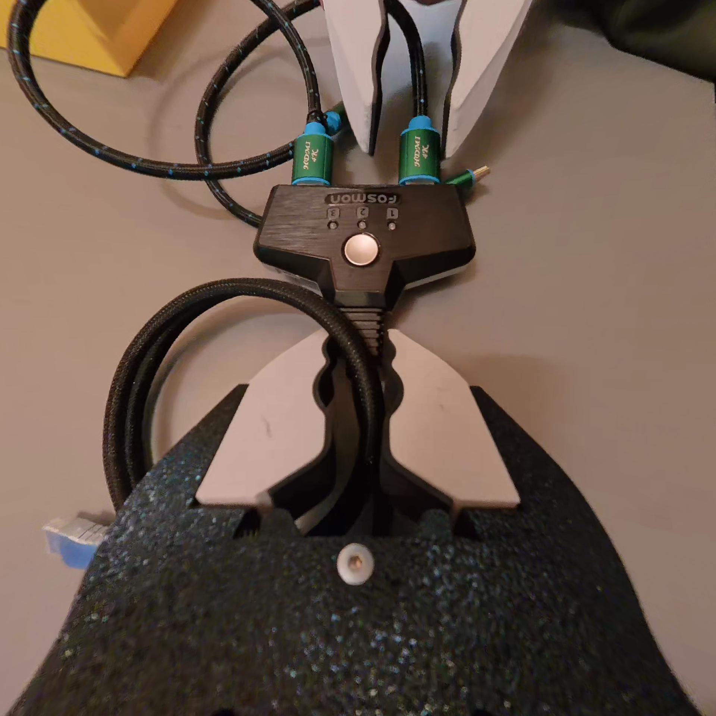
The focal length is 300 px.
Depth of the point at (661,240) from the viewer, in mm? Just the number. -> 154
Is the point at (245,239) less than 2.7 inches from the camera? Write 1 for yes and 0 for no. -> 0
